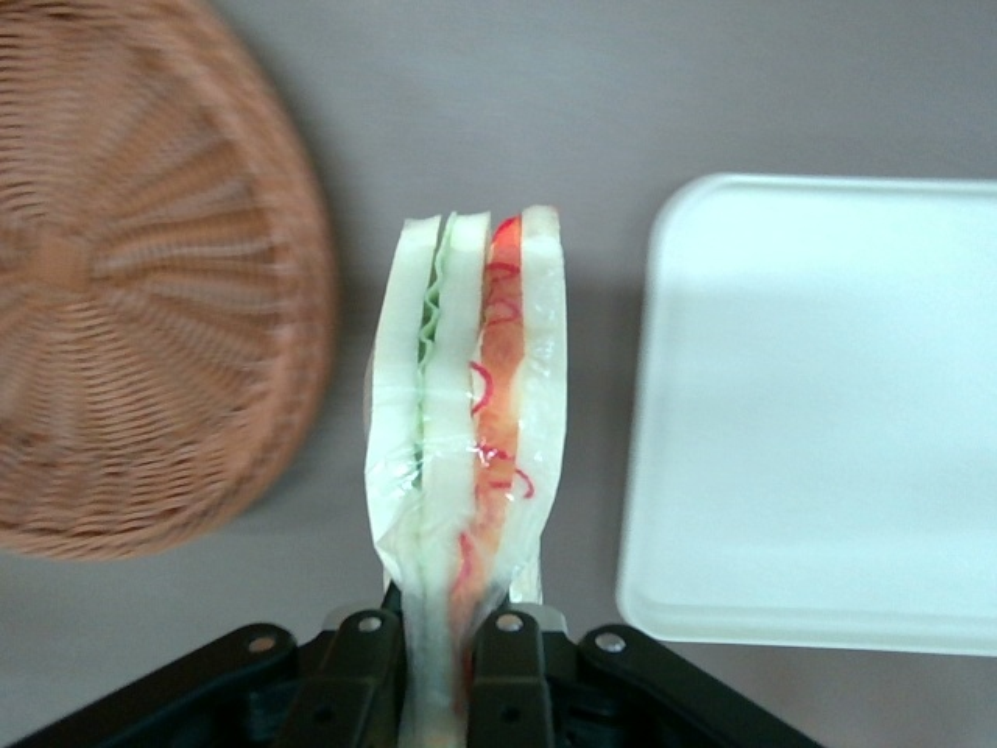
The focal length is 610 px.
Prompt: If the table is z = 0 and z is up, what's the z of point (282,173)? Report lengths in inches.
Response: 2.3

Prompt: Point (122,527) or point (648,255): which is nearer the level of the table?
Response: point (648,255)

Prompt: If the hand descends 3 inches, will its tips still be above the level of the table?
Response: Yes.

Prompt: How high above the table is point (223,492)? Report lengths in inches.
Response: 2.1

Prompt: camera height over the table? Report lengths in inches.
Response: 12.2

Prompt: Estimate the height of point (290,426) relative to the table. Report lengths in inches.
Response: 2.2

